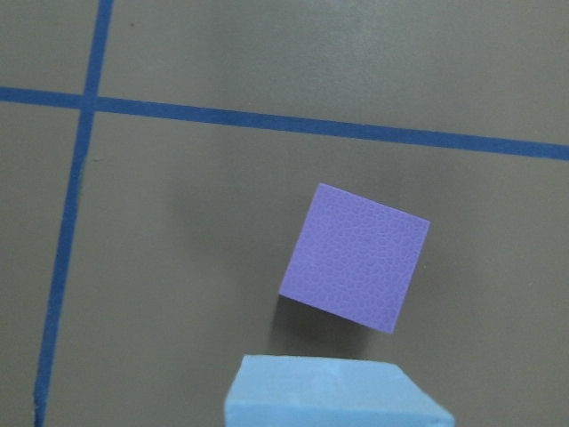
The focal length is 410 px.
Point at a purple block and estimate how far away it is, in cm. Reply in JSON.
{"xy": [356, 258], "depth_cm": 21.2}
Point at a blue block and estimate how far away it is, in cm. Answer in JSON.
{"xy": [333, 395], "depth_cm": 11.5}
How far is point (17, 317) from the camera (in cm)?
27.5
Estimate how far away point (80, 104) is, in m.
0.28
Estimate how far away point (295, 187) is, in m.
0.28
